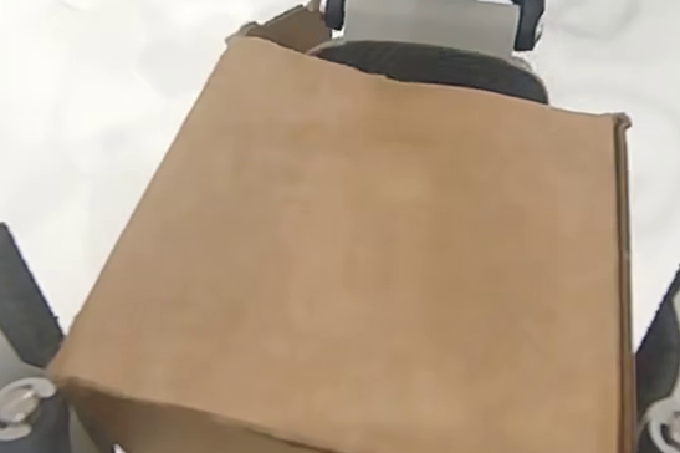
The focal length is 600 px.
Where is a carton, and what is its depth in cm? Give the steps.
Location: (372, 270)
Endpoints: (115, 246), (631, 364)
Apparent span = √((631 - 115)² + (364 - 246)²) = 529 px
Physical span ≈ 8.3 cm
Depth = focal length · physical span / apparent span = 600 · 8.3 / 529 = 9.4 cm
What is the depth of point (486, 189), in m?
0.104
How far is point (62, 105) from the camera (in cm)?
22.4
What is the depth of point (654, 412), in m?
0.085
